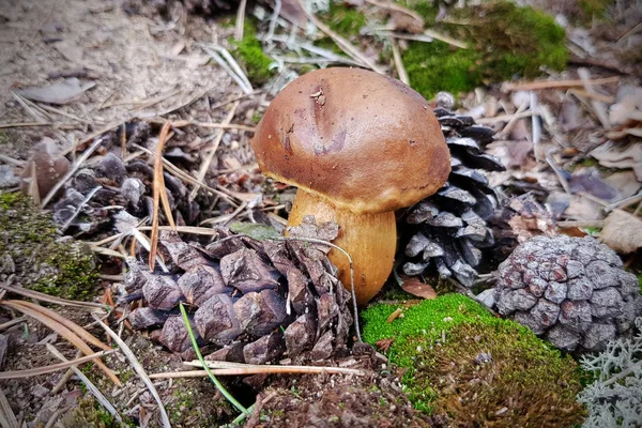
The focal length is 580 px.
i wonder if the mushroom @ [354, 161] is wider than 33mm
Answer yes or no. yes
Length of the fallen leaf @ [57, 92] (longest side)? Taking its longest dimension, the fallen leaf @ [57, 92] measures about 24mm.
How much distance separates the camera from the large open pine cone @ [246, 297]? Measured from the camera, the large open pine cone @ [246, 297] is 122mm away.
